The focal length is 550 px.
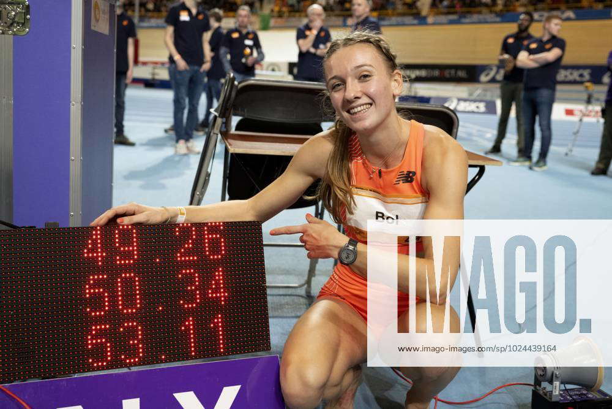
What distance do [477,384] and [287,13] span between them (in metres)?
26.2

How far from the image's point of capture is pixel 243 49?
8.55m

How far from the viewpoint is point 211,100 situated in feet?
29.0

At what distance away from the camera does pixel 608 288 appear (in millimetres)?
3340

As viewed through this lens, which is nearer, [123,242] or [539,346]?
[123,242]

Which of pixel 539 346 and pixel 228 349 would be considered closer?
pixel 228 349

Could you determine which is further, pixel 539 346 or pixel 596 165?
pixel 596 165

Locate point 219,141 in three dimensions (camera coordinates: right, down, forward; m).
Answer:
(-1.29, -0.94, 8.20)

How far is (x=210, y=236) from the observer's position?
1547mm

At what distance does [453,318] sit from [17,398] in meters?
1.32

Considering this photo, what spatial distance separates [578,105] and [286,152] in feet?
56.8

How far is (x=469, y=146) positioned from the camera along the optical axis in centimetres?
959

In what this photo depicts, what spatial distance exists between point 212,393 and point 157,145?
706 cm

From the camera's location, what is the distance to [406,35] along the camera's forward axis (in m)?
24.3

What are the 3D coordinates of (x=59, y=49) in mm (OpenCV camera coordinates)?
(-1078, -676, 2396)

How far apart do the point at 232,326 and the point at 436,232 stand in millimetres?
694

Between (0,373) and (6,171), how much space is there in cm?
135

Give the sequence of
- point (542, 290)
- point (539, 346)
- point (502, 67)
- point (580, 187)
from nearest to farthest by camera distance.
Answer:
1. point (539, 346)
2. point (542, 290)
3. point (580, 187)
4. point (502, 67)

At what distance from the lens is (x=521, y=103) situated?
8.25 m

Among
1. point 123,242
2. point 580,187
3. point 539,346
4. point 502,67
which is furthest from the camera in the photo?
point 502,67

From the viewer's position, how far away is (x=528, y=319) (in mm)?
2963

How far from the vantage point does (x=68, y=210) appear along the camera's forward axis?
2.54 meters

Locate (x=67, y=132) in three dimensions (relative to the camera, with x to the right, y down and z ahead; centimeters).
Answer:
(-107, -32, 246)
